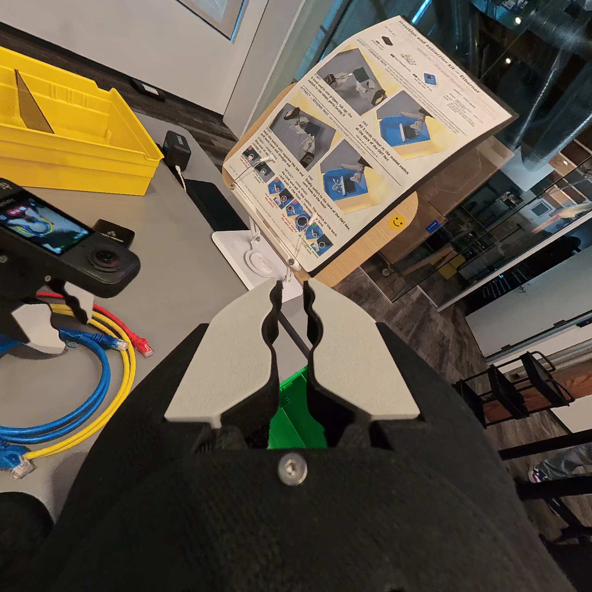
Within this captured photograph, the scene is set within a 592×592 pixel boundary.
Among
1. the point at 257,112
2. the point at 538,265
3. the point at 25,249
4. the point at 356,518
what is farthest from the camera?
the point at 538,265

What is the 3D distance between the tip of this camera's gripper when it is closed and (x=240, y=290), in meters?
0.397

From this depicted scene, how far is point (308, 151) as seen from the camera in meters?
0.440

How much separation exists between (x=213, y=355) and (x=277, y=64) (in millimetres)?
3785

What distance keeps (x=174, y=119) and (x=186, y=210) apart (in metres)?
2.650

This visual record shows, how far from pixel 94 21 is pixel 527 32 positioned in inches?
197.32

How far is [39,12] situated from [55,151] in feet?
9.080

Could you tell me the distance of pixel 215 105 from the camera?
3.075 meters

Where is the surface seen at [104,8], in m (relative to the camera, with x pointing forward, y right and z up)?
(1.960, -1.512, 2.269)

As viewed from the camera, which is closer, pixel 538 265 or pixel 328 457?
pixel 328 457

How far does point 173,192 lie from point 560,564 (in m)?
1.479

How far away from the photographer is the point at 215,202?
0.665 m

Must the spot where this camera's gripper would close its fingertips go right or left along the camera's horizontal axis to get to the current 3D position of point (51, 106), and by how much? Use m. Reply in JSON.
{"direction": "left", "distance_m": 0.459}

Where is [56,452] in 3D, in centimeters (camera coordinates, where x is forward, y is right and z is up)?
(24.2, -23.3, -15.2)

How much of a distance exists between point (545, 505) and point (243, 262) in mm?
3216

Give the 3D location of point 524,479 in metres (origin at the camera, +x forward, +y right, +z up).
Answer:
(2.167, 1.989, -1.599)

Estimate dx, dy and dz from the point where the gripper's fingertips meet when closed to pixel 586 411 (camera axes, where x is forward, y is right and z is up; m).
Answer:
(3.002, 3.684, -1.466)

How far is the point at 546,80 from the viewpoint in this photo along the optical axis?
3.359 m

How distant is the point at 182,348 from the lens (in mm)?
84

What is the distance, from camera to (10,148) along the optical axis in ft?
1.096

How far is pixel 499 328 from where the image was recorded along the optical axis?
3655mm

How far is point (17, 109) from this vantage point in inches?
17.56

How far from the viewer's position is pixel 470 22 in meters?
3.599

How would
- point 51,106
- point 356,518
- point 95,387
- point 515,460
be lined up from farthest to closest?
1. point 515,460
2. point 51,106
3. point 95,387
4. point 356,518

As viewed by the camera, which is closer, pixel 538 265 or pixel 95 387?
pixel 95 387

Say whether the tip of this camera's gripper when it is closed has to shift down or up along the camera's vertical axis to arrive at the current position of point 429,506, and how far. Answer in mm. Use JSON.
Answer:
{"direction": "down", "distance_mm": 45}

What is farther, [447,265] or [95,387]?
[447,265]
